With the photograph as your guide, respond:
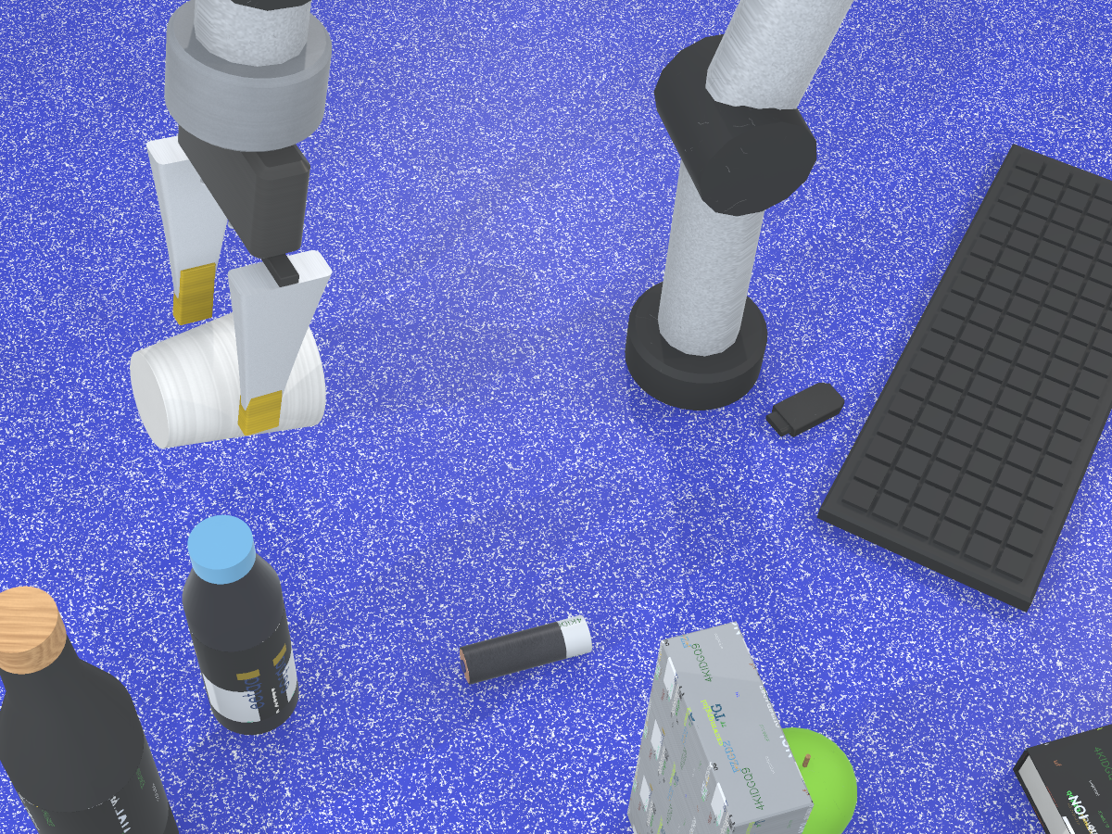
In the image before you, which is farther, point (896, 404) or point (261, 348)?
point (896, 404)

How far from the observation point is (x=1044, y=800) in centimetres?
83.9

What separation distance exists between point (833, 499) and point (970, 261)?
0.221 meters

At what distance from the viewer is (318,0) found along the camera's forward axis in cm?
122.0

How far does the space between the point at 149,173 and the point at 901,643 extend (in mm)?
589

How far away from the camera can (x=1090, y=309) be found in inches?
41.04

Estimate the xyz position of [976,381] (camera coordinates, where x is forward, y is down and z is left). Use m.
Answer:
(1.002, -0.022, -0.261)

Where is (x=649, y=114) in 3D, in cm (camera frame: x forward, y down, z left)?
(116.1, -21.8, -6.7)

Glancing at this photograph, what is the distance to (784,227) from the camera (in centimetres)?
109.8

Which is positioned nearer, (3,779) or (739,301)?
(3,779)

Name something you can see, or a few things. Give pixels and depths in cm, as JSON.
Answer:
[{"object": "box", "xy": [713, 746], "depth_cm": 66.2}, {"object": "keyboard", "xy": [994, 390], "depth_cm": 99.8}]

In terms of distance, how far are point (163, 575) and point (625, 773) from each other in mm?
283

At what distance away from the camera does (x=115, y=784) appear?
70.5 centimetres

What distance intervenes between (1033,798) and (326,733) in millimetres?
376

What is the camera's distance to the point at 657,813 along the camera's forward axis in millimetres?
768

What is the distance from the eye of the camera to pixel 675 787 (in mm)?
723

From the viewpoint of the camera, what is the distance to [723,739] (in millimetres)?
664
